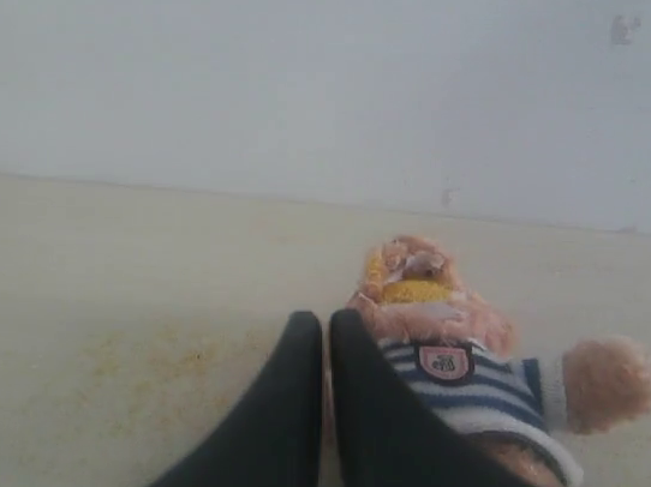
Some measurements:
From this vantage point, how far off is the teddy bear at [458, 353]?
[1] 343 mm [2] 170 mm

1

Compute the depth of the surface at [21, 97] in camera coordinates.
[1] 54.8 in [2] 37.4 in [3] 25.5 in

3

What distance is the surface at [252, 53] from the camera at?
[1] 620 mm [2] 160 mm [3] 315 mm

1

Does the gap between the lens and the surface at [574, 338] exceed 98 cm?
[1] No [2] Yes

1

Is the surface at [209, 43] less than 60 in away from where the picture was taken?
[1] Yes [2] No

1

